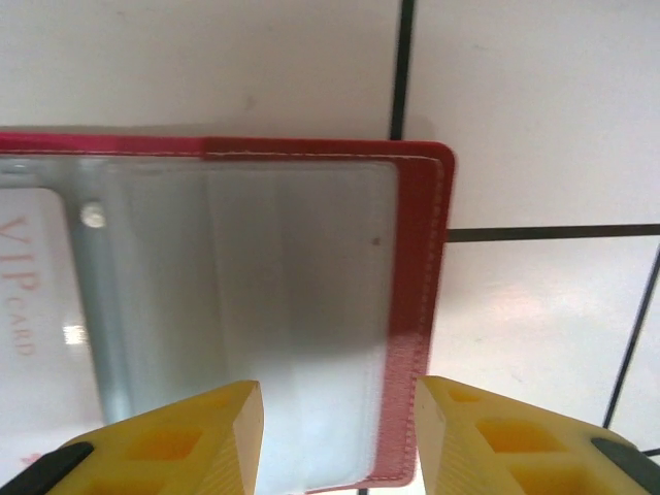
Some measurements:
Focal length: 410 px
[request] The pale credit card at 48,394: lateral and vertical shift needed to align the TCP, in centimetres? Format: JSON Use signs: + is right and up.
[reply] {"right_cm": -6.7, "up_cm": 0.2}
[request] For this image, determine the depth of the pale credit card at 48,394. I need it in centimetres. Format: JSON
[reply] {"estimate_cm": 9.3}
